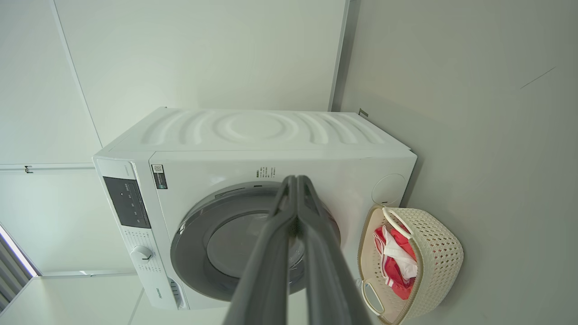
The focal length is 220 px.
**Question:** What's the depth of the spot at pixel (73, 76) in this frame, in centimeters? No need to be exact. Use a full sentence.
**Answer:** Seen from the camera, the spot at pixel (73, 76) lies at a depth of 82 cm.

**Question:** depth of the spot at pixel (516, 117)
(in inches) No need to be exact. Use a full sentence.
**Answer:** Relative to the camera, the spot at pixel (516, 117) sits at a depth of 13 in.

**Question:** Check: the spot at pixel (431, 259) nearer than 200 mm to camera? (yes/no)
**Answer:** No

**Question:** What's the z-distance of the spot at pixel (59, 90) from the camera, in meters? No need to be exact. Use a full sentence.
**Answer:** From where the picture was taken, the spot at pixel (59, 90) is about 0.83 m away.

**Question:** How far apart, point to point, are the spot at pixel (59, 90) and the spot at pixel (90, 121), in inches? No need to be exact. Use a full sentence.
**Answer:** A straight line from the spot at pixel (59, 90) to the spot at pixel (90, 121) would be 6 in long.

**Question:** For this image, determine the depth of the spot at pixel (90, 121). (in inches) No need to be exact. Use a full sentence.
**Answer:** The range from the camera to the spot at pixel (90, 121) is 36 in.

